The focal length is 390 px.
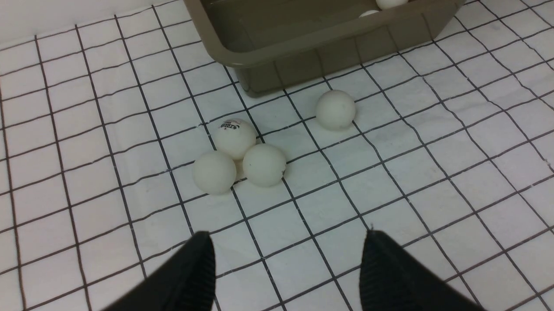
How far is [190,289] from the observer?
9.2 cm

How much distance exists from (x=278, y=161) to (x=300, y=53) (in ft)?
0.34

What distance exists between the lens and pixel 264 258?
335mm

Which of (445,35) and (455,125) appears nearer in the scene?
(455,125)

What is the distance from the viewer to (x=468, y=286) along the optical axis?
0.32m

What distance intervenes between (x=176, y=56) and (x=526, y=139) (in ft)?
1.26

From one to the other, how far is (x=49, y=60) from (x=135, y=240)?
25.7cm

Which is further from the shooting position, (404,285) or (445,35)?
(445,35)

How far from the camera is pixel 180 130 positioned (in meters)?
0.41

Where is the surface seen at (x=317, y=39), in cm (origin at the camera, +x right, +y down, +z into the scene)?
(3.5, -10.1, 34.6)

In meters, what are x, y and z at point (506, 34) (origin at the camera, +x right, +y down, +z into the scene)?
(0.277, -0.147, 0.479)

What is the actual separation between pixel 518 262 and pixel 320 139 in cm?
20.4

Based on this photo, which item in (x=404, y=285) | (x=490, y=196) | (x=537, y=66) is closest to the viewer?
(x=404, y=285)

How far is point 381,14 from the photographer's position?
36.1 centimetres

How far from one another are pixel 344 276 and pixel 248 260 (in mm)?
82

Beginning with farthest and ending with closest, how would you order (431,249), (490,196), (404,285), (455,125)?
(455,125) → (490,196) → (431,249) → (404,285)

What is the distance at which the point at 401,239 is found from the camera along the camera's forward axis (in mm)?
344

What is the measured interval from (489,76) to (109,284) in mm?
438

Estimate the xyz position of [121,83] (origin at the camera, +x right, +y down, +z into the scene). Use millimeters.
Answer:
(-173, -80, 440)

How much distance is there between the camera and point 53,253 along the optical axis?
33.8cm

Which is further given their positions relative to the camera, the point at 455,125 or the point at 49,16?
the point at 49,16

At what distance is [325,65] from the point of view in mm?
413

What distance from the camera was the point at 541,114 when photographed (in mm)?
413
